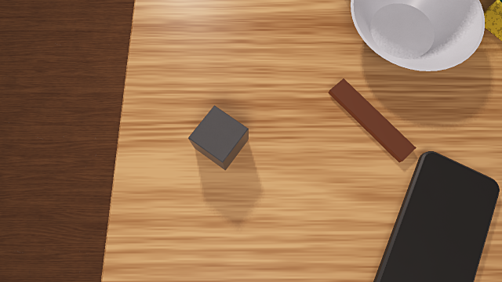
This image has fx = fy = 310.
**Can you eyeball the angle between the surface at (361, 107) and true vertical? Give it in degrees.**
90 deg

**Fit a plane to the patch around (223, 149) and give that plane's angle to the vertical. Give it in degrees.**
90 deg

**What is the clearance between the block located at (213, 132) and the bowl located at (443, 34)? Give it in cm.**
13 centimetres

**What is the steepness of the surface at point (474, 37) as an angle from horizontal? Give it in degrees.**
50 deg

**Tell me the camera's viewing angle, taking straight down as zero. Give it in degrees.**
16 deg

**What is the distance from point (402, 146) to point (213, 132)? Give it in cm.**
17 centimetres

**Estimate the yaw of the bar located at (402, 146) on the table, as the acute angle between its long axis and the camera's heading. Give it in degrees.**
44 deg

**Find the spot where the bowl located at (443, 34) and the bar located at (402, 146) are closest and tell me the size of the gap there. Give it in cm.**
3 centimetres

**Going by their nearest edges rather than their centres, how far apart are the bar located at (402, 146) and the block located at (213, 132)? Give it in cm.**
9 centimetres

